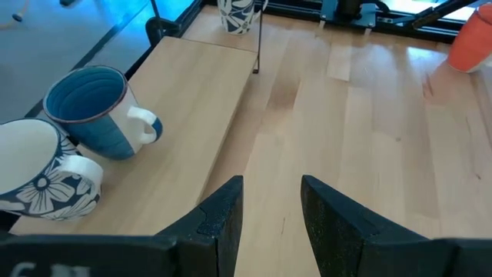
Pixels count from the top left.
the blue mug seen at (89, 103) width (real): 77 mm
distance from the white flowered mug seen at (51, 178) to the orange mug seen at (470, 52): 699 mm
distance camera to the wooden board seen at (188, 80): 428 mm
